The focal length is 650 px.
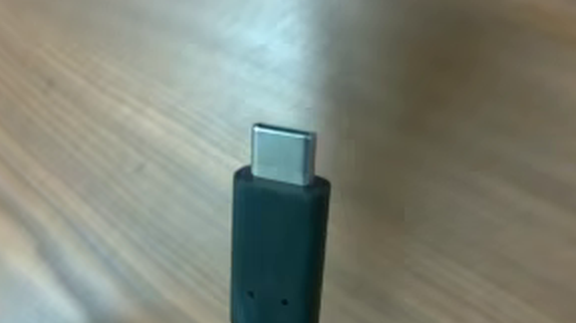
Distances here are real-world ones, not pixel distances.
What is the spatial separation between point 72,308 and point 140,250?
58mm

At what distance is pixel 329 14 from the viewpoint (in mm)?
376

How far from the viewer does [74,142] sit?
42.8 cm

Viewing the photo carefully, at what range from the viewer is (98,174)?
0.41m

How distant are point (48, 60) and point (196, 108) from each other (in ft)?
0.44

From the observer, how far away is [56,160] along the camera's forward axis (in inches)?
16.93

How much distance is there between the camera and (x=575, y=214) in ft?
0.99

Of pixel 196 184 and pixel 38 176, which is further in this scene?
pixel 38 176

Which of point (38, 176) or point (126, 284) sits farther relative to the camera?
point (38, 176)

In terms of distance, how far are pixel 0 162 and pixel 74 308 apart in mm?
125

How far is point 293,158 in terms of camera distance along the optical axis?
0.287 feet

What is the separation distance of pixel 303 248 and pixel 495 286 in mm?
245

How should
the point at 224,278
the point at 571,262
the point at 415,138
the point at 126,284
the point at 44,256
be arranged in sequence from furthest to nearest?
the point at 44,256, the point at 126,284, the point at 224,278, the point at 415,138, the point at 571,262

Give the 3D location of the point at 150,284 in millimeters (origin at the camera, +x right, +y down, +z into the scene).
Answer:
(-81, 72, 381)

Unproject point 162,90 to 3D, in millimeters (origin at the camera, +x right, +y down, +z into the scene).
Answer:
(-80, -45, 410)

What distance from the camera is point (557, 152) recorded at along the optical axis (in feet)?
1.02

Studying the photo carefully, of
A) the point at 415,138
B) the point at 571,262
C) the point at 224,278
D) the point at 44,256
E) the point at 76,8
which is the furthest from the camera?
the point at 76,8

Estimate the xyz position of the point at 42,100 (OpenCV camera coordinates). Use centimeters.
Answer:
(-17.2, -4.3, 44.8)

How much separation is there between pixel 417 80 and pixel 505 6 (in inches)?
2.31

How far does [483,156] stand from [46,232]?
276 millimetres

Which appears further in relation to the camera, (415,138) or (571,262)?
(415,138)

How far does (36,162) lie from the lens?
43.7 cm

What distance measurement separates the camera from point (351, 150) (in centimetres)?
35.2
